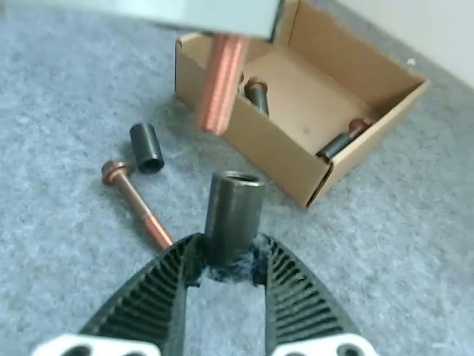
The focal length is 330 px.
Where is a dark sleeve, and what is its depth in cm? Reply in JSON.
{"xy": [236, 211], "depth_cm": 10.1}
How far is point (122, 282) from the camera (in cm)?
18.8
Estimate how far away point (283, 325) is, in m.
0.08
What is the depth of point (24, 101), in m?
0.25
